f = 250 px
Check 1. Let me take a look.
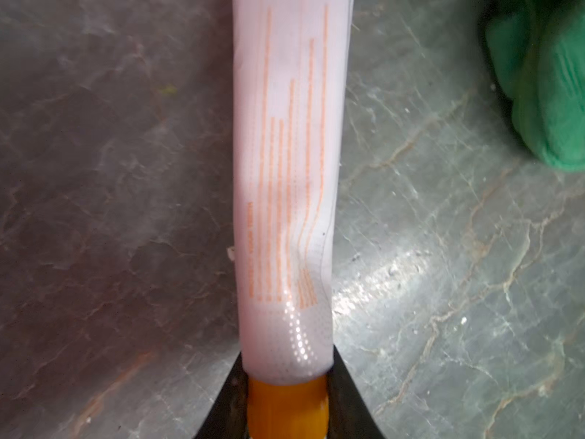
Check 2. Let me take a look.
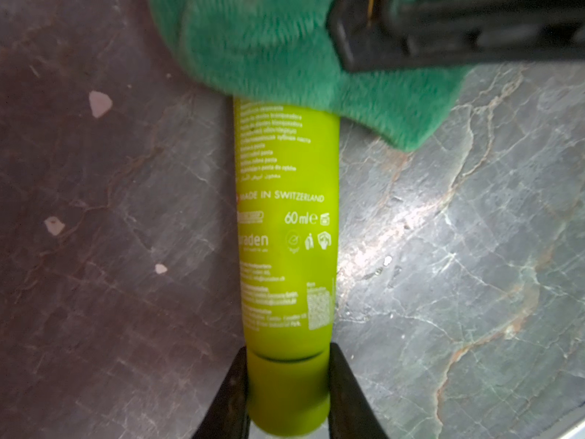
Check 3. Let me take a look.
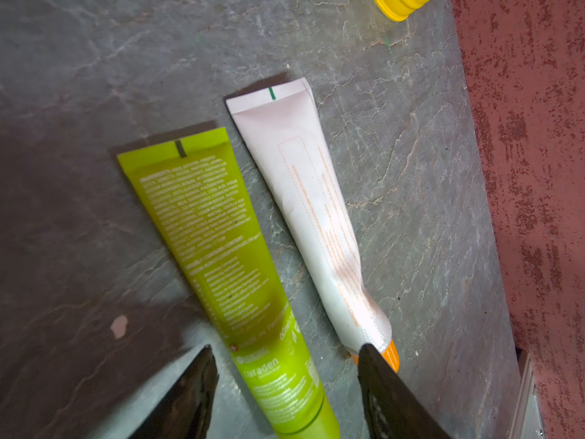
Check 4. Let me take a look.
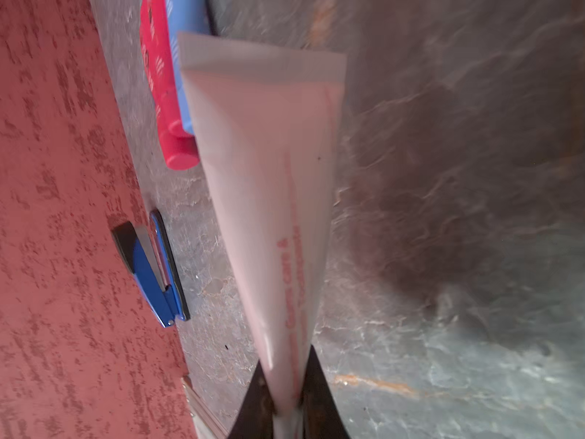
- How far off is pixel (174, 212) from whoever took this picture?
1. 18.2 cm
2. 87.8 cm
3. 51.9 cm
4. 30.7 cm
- 4
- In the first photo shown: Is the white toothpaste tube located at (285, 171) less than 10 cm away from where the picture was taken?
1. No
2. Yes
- 2
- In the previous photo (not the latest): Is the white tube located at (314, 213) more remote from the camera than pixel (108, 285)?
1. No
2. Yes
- 2
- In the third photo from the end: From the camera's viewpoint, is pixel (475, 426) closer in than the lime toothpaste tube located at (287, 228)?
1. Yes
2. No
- 2
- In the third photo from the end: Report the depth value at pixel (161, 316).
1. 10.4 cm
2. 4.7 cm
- 1
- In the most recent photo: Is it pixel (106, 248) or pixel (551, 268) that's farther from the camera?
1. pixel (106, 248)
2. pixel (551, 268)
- 1
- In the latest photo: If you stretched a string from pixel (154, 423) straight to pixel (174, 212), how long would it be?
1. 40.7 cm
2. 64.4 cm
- 1
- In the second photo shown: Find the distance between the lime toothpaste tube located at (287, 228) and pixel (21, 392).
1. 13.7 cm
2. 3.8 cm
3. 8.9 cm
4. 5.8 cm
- 1
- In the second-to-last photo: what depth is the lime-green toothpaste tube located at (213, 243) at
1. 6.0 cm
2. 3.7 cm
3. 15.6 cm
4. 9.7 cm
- 4
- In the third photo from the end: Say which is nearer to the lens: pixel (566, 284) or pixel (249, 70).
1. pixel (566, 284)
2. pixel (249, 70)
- 2
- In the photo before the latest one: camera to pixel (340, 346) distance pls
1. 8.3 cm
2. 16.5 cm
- 2
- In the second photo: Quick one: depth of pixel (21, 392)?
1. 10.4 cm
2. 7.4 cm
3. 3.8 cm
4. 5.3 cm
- 1
